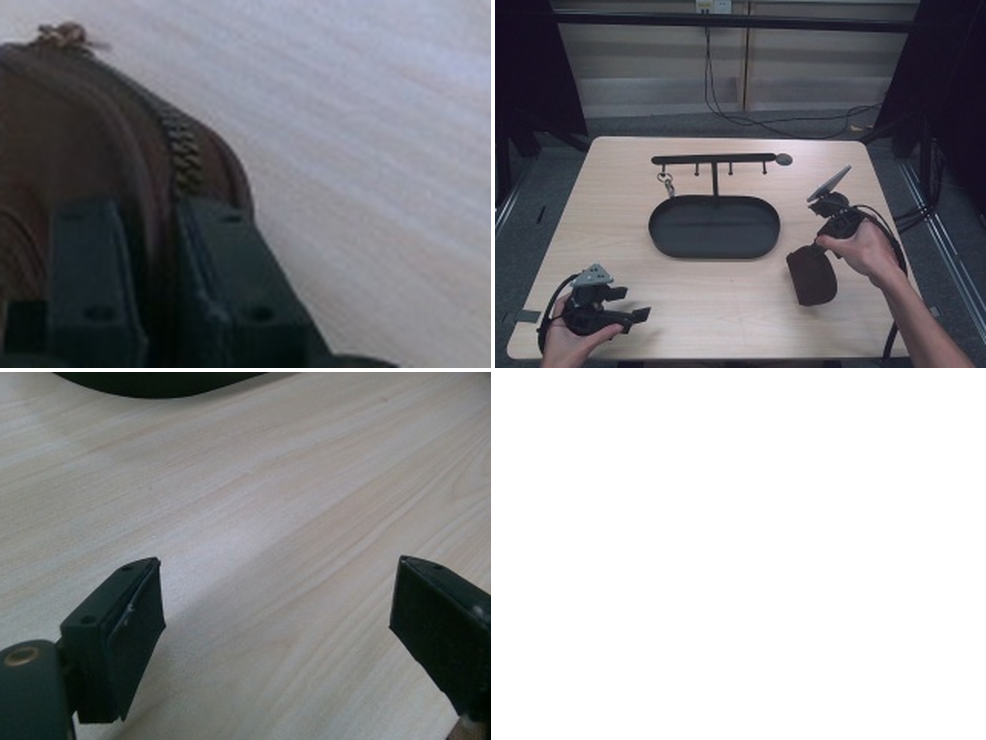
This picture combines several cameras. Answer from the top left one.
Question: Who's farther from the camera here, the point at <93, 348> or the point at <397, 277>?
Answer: point at <397, 277>

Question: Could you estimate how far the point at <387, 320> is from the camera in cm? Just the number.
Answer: 21.0

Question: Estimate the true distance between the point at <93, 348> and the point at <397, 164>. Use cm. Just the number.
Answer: 14.3

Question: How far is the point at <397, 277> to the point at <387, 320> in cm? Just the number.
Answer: 1.1

